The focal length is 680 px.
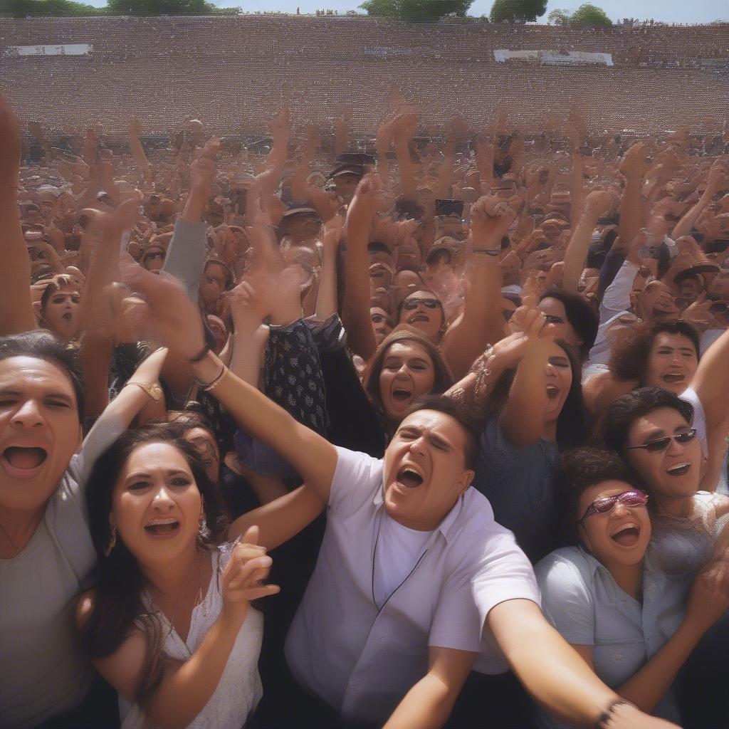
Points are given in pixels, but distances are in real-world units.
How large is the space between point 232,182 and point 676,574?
5169 millimetres

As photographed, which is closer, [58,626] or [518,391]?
[58,626]

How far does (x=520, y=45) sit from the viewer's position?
24047 mm

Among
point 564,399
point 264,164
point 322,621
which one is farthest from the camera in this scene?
point 264,164

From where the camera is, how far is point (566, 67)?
2206cm

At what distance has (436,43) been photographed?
24.1 m

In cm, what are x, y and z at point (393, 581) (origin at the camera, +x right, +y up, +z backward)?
(6, -48, -149)

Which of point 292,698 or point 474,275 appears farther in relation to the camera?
point 474,275

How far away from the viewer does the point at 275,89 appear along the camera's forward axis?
64.9 feet

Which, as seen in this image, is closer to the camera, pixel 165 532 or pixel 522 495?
pixel 165 532

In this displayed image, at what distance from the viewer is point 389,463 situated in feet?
5.10

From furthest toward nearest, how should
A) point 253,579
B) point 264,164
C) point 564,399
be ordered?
point 264,164, point 564,399, point 253,579

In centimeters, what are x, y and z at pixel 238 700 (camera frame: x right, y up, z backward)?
(-26, -69, -138)

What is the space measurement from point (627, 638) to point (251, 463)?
96 cm

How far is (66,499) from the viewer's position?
1.45 meters

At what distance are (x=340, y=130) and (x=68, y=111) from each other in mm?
14385

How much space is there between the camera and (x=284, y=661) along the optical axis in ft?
5.47

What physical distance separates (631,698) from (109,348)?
1.64 m

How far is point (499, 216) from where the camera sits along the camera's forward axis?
2154 millimetres

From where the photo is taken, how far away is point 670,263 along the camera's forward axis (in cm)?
372

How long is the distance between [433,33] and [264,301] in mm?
26110

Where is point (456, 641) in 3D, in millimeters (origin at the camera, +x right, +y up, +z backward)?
(183, -551, -1345)

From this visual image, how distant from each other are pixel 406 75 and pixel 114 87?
8.83 m
